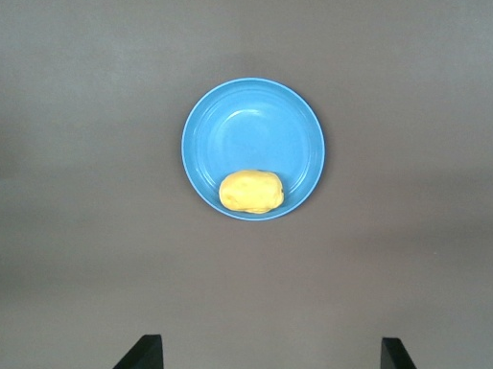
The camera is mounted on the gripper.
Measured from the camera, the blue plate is 525 millimeters away.
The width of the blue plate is 198 millimeters.
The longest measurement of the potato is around 87 millimeters.
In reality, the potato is 58 millimeters wide.
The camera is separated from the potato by 503 millimeters.
